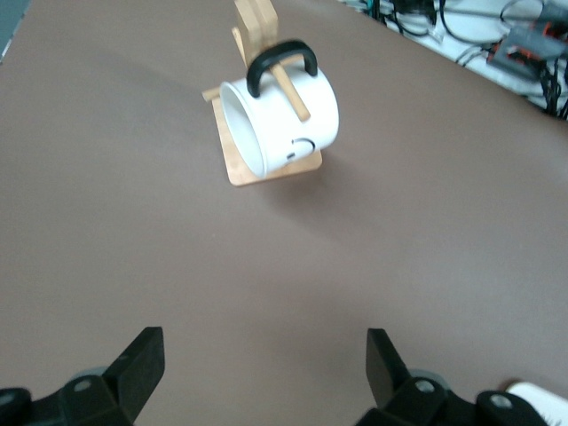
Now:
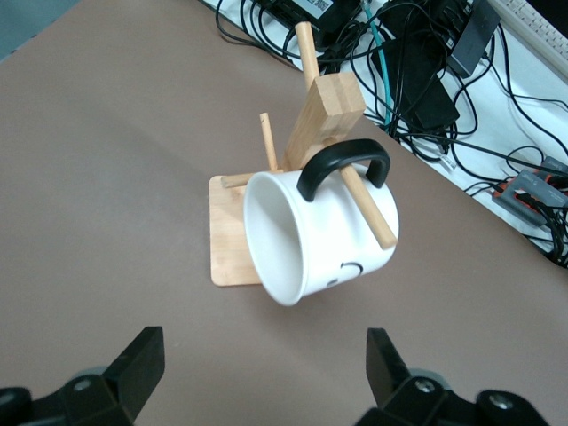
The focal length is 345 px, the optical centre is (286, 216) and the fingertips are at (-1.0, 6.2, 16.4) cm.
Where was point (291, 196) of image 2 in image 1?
[242, 97]
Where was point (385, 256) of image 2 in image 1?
[330, 130]
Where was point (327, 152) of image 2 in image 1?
[260, 57]
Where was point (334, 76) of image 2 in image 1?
out of view
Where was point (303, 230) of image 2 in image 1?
[254, 121]
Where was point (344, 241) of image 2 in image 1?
[289, 123]
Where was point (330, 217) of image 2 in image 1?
[275, 106]
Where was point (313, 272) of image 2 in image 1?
[270, 150]
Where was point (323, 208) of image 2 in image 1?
[269, 100]
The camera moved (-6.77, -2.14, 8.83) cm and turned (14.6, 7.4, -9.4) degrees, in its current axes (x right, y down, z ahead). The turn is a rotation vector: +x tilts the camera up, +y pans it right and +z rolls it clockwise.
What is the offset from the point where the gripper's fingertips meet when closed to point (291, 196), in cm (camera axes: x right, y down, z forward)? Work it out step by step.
In image 1: (242, 97)
Lens distortion: small
Corrected for the turn = (242, 97) rotated by (-14.6, -7.4, 9.4) degrees = (212, 179)
Shift in x = 212 - 291 = -79 px
Pixels from centre = 212 - 286 = -74 px
Depth = (focal length * move right - pixels from centre * move ahead) / shift = (345 * (-6.77) - (-74) * 8.83) / (-79) = (-2335.65 - (-653.42)) / (-79) = -1682.23 / (-79) = 21.3 cm
Right of the camera = (x - centre x) * depth / focal length = (291 - 286) * 21.3 / 345 = 0.3 cm
Down from the camera = (y - centre y) * depth / focal length = (196 - 216) * 21.3 / 345 = -1.2 cm
Offset = (right, down, depth) - fingertips = (0.3, -1.2, 21.3) - (-1.0, 6.2, 16.4) = (1.3, -7.4, 4.9) cm
Between the fingers? no
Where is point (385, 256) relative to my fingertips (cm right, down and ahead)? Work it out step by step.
In image 1: (330, 130)
Lens distortion: small
Corrected for the turn = (330, 130) rotated by (-14.6, -7.4, 9.4) degrees = (290, 224)
Shift in x = 290 - 385 = -95 px
Pixels from centre = 290 - 286 = 4 px
Depth = (focal length * move right - pixels from centre * move ahead) / shift = (345 * (-6.77) - 4 * 8.83) / (-95) = (-2335.65 - 35.32) / (-95) = -2370.97 / (-95) = 25.0 cm
Right of the camera = (x - centre x) * depth / focal length = (385 - 286) * 25.0 / 345 = 7.2 cm
Down from the camera = (y - centre y) * depth / focal length = (256 - 216) * 25.0 / 345 = 2.9 cm
Offset = (right, down, depth) - fingertips = (7.2, 2.9, 25.0) - (-1.0, 6.2, 16.4) = (8.2, -3.3, 8.6) cm
Between the fingers? no
